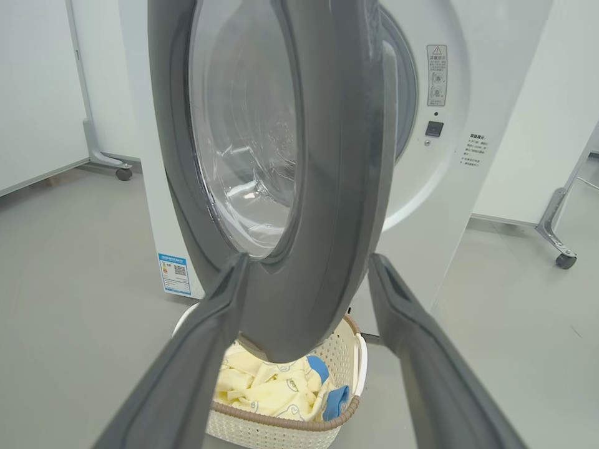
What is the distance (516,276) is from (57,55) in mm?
1682

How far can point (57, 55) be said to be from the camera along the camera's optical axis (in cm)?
102.2

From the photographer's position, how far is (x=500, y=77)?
1.260 feet

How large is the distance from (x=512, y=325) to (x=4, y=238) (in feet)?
4.56

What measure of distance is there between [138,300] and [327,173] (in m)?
0.71

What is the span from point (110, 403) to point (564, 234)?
1.59 meters

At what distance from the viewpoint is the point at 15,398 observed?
0.50 meters

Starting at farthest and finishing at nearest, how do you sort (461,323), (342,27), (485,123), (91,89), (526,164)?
(91,89), (526,164), (461,323), (485,123), (342,27)

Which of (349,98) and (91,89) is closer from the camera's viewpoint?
(349,98)

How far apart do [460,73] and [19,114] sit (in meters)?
1.23

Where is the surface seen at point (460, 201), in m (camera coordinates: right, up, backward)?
(0.250, 0.035, -0.474)

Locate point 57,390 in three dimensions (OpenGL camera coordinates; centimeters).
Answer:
(-40.9, -28.1, -52.0)

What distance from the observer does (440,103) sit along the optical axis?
0.43m

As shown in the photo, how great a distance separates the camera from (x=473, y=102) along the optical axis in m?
0.40

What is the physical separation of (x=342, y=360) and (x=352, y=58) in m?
0.51

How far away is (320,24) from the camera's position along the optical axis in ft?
0.38

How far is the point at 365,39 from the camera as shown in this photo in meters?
0.11

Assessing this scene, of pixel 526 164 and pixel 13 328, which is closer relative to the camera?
pixel 13 328

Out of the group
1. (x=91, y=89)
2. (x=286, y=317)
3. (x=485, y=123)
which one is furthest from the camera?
(x=91, y=89)

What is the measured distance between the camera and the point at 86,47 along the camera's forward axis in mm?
1095

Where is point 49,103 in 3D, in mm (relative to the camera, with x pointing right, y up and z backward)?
(-858, 415, -1037)

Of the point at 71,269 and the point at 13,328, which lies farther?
the point at 71,269

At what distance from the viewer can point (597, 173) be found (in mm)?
2183
